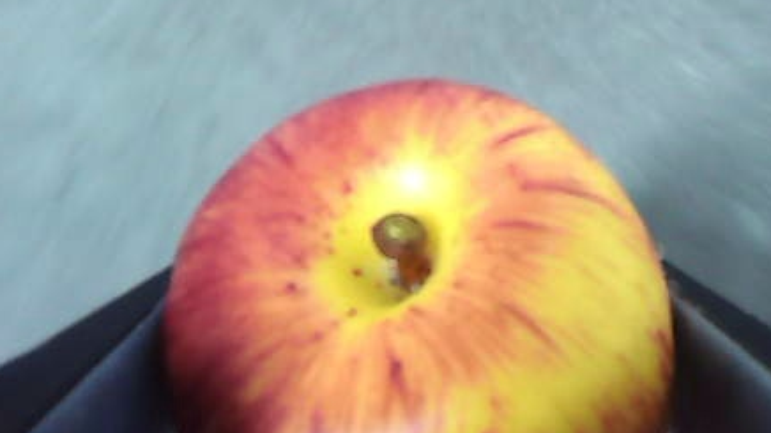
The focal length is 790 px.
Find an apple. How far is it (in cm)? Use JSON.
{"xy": [419, 294], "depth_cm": 9.1}
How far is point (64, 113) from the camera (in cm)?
30.5
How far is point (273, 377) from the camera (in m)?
0.09
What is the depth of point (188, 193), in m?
0.29
